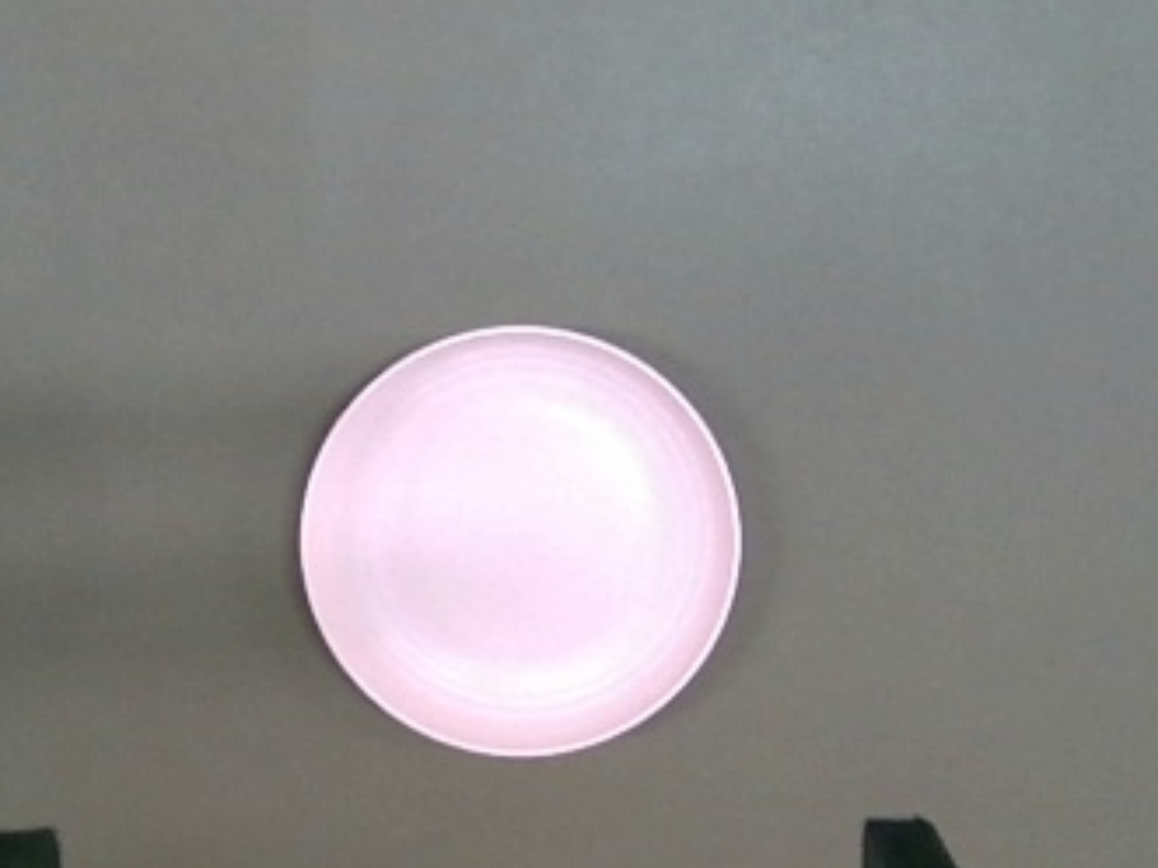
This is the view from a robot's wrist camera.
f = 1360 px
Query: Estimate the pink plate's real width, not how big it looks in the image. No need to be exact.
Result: I'd say 197mm.
